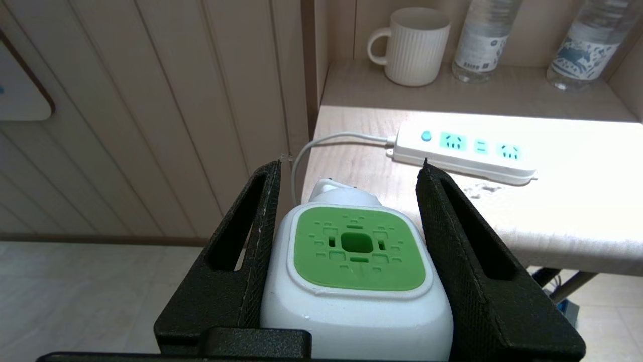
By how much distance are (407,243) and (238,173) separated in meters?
0.828

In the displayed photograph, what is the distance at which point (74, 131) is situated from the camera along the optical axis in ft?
2.647

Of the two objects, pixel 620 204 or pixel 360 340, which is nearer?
pixel 360 340

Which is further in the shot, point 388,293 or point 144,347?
point 144,347

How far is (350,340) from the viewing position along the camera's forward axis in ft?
0.235

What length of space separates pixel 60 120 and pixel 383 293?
982 mm

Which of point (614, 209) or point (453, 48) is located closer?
point (614, 209)

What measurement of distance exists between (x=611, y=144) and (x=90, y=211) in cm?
131.6

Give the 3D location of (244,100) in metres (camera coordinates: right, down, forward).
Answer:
(-0.171, -0.184, 0.708)

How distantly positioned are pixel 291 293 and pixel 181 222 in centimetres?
109.3

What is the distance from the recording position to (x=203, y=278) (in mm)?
75

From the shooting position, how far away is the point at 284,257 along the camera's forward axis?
86 mm

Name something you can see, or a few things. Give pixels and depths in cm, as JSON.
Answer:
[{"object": "power strip", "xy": [462, 153], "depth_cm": 38.9}]

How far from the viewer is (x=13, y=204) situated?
3.484 ft

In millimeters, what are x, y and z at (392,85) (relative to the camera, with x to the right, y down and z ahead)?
(114, -163, 536)

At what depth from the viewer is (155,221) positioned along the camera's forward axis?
3.506ft

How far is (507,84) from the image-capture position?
0.533 metres

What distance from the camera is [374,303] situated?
0.076 metres
